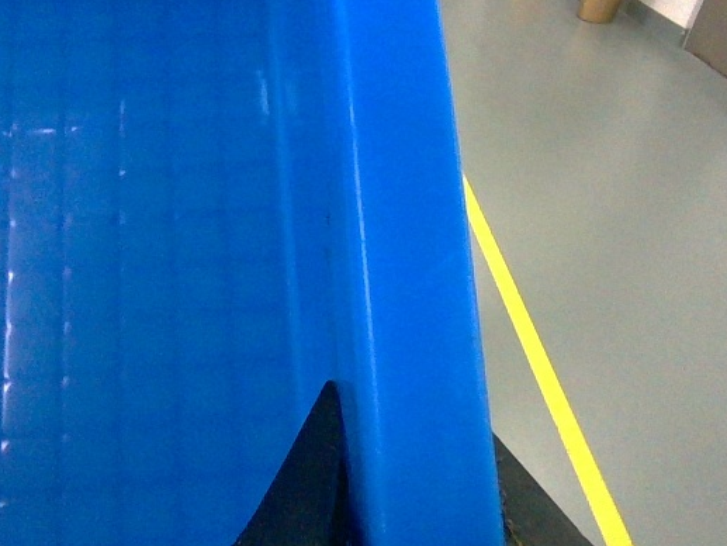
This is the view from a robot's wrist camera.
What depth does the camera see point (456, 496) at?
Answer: 65 mm
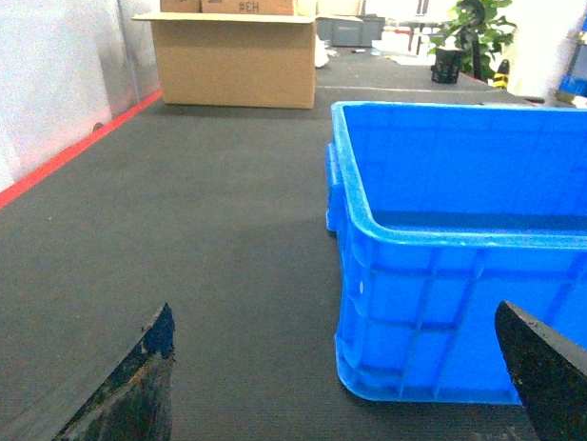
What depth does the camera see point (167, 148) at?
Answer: 870 mm
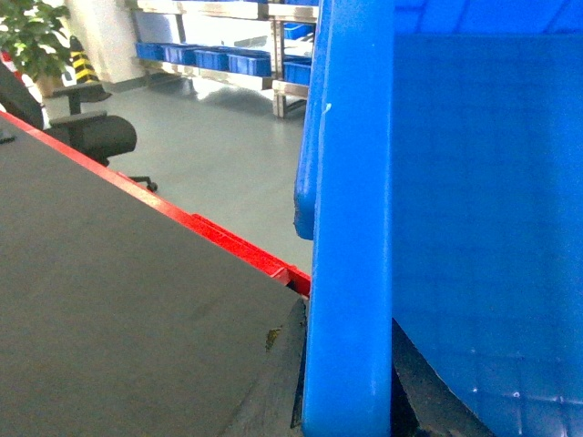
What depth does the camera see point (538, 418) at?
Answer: 200 mm
